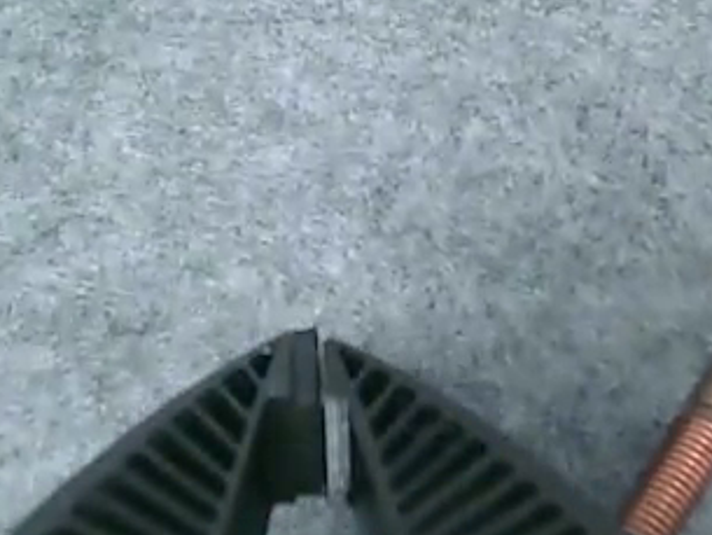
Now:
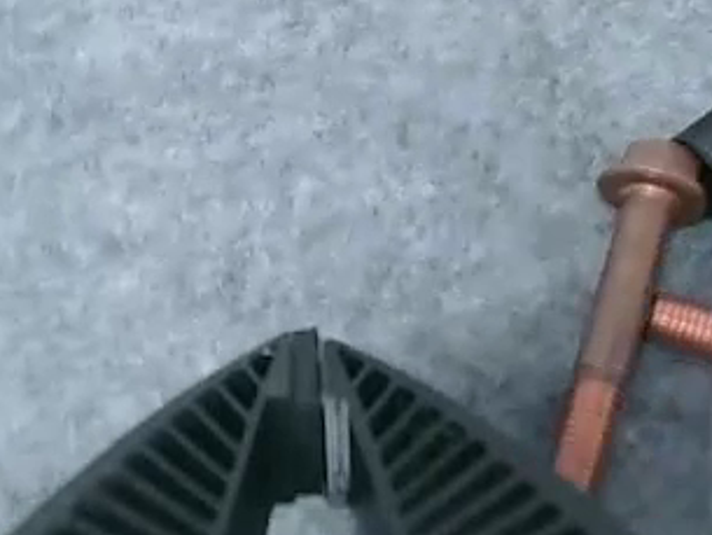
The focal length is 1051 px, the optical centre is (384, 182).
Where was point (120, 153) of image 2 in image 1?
[303, 29]
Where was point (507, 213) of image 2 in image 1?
[662, 230]
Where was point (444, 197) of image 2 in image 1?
[607, 191]
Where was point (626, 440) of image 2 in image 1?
out of view
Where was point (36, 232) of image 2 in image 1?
[201, 76]
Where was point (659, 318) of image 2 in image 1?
out of view
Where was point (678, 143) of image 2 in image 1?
out of view
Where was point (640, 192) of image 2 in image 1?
out of view
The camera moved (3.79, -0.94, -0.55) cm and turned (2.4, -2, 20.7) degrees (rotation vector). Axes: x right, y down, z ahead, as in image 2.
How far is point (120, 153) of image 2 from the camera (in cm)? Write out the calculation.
Match in image 1: (303, 29)
Lens distortion: small
Corrected for the turn = (303, 29) rotated by (-2.4, 2, -20.7) degrees = (299, 105)
Shift in x = 299 - 120 = 179 px
Pixels from centre = 299 - 384 = -85 px
Depth = (focal length × move right - pixels from centre × move ahead) / shift = (1051 × 3.79 - (-85) × (-0.55)) / 179 = (3983.29 - 46.75) / 179 = 3936.54 / 179 = 22.0 cm
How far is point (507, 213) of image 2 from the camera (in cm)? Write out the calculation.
Match in image 1: (662, 230)
Lens distortion: small
Corrected for the turn = (662, 230) rotated by (-2.4, 2, -20.7) degrees = (708, 165)
Shift in x = 708 - 507 = 201 px
Pixels from centre = 708 - 384 = 324 px
Depth = (focal length × move right - pixels from centre × move ahead) / shift = (1051 × 3.79 - 324 × (-0.55)) / 201 = (3983.29 - (-178.2)) / 201 = 4161.49 / 201 = 20.7 cm
